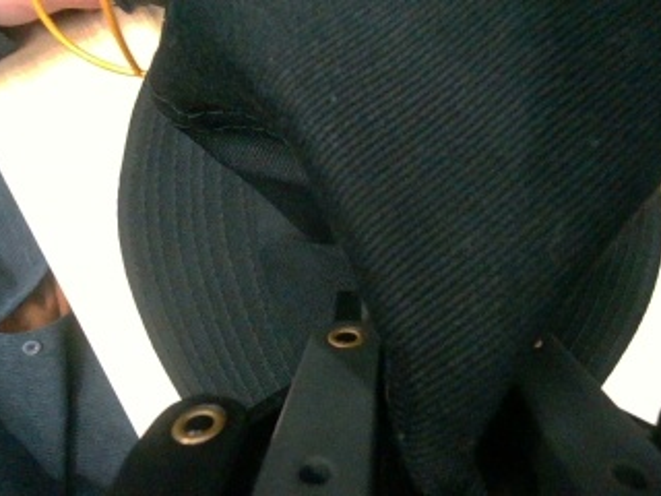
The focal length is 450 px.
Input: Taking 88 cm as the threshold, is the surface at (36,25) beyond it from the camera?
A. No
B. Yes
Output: A. No
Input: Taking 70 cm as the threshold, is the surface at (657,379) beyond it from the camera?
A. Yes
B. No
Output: B. No
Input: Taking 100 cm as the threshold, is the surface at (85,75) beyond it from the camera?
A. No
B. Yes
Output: A. No
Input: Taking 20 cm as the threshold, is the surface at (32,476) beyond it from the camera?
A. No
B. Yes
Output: B. Yes
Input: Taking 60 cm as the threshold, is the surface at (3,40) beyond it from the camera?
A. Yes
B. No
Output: B. No
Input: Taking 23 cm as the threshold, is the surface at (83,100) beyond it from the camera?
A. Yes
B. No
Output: A. Yes
